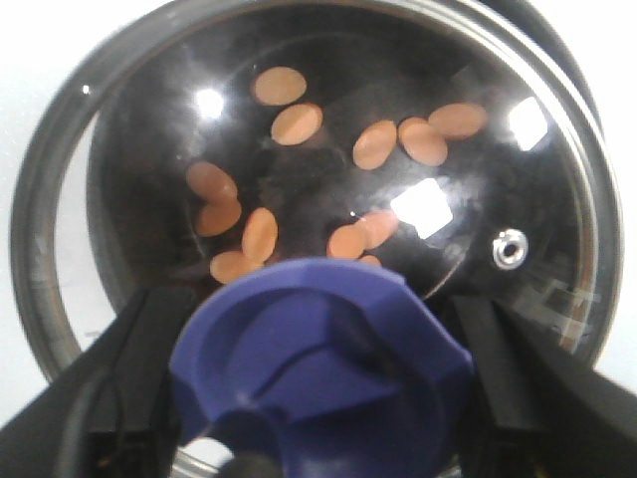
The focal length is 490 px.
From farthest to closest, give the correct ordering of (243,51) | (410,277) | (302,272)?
(410,277) → (243,51) → (302,272)

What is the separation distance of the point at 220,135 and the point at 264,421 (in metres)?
0.167

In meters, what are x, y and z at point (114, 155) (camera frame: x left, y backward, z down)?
(0.091, -0.217, -0.027)

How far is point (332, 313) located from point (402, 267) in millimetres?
163

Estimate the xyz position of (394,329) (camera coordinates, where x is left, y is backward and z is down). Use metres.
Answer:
(-0.014, -0.088, 0.020)

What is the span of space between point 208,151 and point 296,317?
0.531ft

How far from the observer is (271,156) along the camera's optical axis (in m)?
0.240

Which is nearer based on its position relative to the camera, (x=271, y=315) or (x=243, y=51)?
(x=271, y=315)

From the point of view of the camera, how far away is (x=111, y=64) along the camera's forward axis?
0.128m

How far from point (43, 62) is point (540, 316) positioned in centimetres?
26.7

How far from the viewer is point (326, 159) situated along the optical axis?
0.241 metres

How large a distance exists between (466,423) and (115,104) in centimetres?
18.5

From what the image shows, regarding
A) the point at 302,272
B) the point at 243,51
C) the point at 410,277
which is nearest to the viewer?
the point at 302,272

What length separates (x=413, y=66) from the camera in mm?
233

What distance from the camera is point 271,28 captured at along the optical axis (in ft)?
0.731

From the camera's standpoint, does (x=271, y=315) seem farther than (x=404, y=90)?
No

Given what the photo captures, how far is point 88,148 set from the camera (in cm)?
21.2

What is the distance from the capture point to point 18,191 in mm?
138

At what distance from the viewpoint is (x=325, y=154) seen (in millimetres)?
241

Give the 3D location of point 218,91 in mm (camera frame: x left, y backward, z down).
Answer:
(48, -231, -59)

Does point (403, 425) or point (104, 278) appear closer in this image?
point (403, 425)

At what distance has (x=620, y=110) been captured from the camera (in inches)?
9.69

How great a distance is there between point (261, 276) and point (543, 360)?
0.163ft
